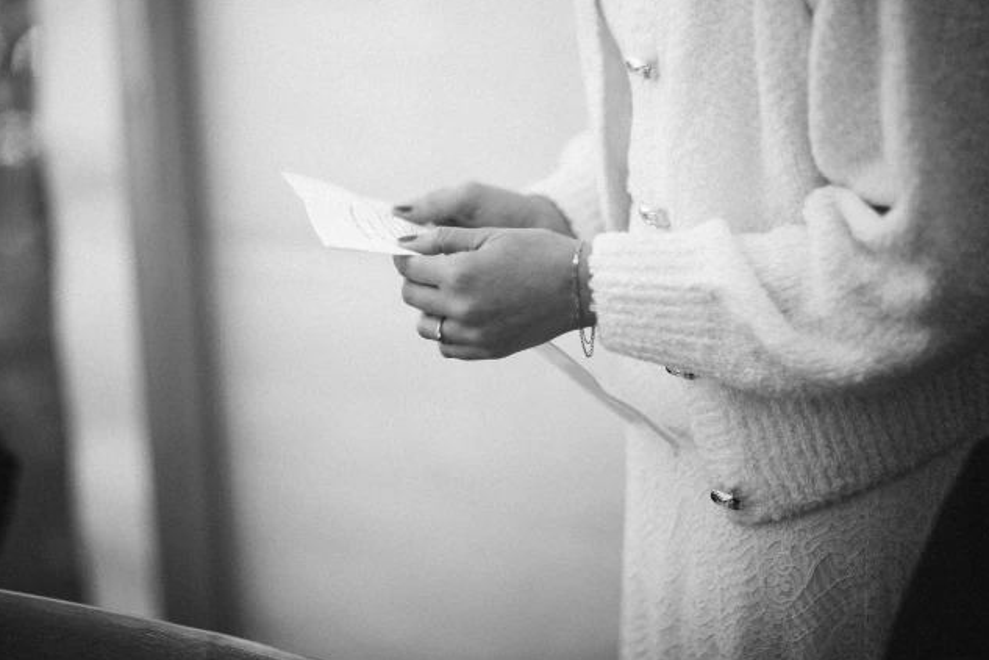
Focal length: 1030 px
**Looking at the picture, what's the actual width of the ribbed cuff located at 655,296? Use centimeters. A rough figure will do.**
roughly 8 cm

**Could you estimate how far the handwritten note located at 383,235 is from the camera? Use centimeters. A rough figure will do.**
Estimated at 59 cm.

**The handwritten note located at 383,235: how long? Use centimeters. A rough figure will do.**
close to 28 cm

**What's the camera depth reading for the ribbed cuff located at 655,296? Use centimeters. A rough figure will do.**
Close to 52 cm.

